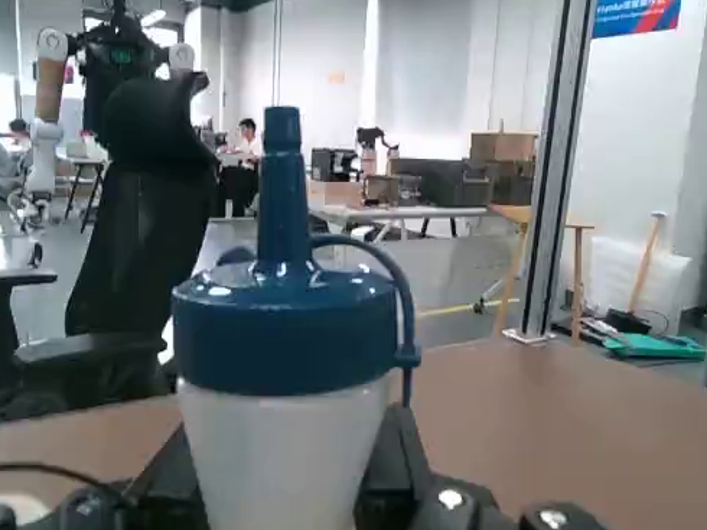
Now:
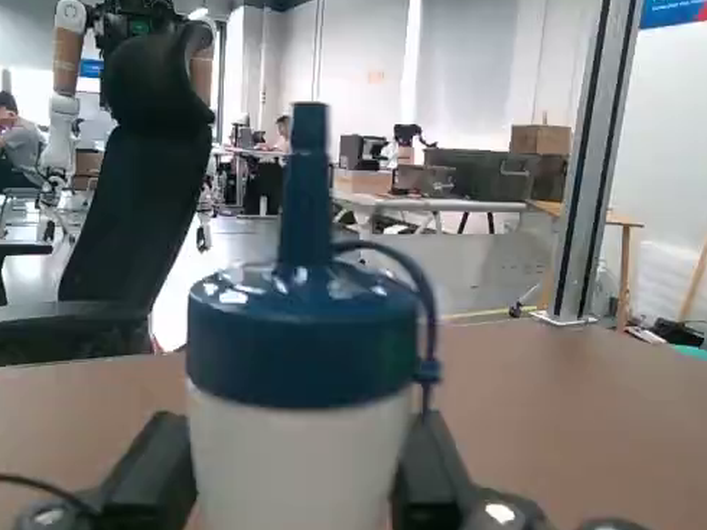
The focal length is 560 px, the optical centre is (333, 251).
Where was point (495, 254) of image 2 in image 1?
[460, 256]
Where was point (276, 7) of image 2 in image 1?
[234, 9]
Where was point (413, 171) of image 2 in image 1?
[381, 181]
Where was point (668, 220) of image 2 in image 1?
[616, 216]
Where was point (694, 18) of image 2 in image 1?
[635, 29]
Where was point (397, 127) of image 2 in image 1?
[360, 131]
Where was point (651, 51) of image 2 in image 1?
[600, 59]
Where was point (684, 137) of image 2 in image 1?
[628, 140]
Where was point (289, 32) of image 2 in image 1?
[247, 33]
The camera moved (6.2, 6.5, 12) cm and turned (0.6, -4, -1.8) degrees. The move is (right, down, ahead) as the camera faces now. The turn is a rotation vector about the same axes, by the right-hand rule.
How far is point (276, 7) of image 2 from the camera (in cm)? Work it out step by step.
Match in image 1: (234, 9)
Lens distortion: small
Without the rotation = (234, 9) rotated by (-0.6, 4, 1.8) degrees = (282, 16)
Parallax in y = 16 - 7 = 9 px, too small to triangulate
Depth by eye: about 666.9 cm
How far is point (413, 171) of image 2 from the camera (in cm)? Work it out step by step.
Match in image 1: (381, 181)
Lens distortion: small
Without the rotation = (381, 181) rotated by (-0.6, 4, 1.8) degrees = (423, 189)
Parallax in y = 189 - 171 = 18 px
Pixels from centre = 189 - 251 = -62 px
Depth = (focal length * move down - pixels from centre * move ahead) / parallax = (560 * 6.5 - (-62) * 12) / 18 = (3640 - (-744)) / 18 = 4384 / 18 = 243.6 cm
